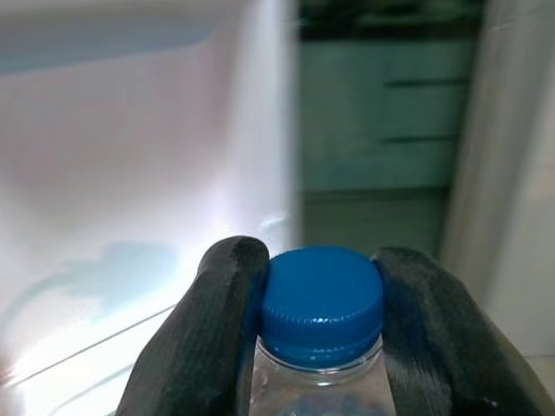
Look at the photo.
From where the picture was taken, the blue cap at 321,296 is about nine centimetres away.
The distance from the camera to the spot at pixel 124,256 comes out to thirty-one centimetres.
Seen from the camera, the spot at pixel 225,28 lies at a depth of twenty-nine centimetres.
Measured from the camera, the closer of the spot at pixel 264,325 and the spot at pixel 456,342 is the spot at pixel 456,342.
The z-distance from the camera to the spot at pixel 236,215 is thirty-five centimetres.
